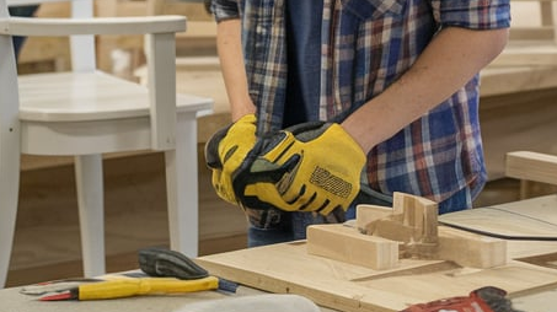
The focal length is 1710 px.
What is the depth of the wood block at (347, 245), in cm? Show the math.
Edges: (306, 234), (400, 259)
Physical size: about 12.5 cm
Size in pixels = sqrt((400 - 306)^2 + (259 - 234)^2) = 97 px
Depth = focal length * physical size / size in pixels = 1710 * 12.5 / 97 = 220.4 cm
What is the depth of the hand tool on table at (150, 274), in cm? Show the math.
Edges: (23, 293), (234, 282)
Physical size: about 26.2 cm
Size in pixels = sqrt((234 - 23)^2 + (293 - 282)^2) = 211 px
Depth = focal length * physical size / size in pixels = 1710 * 26.2 / 211 = 212.3 cm
